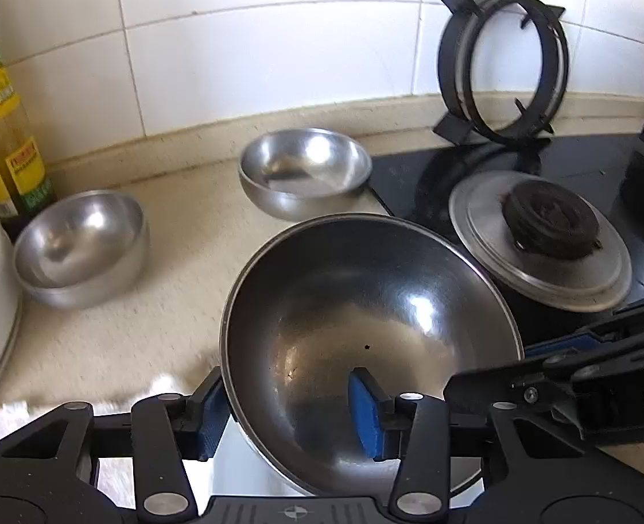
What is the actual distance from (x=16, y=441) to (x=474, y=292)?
16.2cm

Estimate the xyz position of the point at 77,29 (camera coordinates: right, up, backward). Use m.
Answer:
(-0.223, 0.221, -0.309)

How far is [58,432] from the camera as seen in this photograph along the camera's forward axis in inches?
2.99

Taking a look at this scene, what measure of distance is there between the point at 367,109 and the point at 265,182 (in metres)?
0.189

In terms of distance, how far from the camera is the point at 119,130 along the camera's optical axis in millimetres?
396

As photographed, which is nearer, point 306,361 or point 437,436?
point 437,436

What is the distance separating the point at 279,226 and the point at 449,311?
23.1cm

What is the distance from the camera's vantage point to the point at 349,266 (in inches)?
6.67

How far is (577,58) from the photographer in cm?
55.6

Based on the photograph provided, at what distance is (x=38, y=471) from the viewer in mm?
57

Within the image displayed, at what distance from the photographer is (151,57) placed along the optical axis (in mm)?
360

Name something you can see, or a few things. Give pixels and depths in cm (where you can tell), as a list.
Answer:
- black hob [584,188]
- tilted steel bowl [365,338]: 16.8 cm

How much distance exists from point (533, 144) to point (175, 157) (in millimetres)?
452

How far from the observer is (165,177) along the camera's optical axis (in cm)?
43.2

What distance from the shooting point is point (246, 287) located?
151 mm

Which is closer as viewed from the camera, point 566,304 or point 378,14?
point 566,304

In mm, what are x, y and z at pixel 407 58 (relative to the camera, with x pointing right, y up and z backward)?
(105, 243, -467)

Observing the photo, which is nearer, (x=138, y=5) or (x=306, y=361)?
(x=306, y=361)
